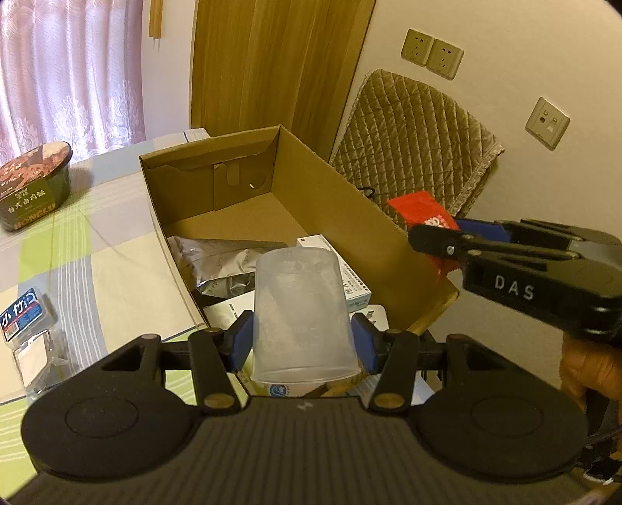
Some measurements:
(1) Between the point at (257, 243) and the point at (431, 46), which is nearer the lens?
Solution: the point at (257, 243)
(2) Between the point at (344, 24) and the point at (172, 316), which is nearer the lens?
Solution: the point at (172, 316)
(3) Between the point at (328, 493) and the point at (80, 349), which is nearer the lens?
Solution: the point at (328, 493)
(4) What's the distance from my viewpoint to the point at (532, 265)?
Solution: 10 centimetres
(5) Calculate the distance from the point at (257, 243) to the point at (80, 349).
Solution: 26 centimetres
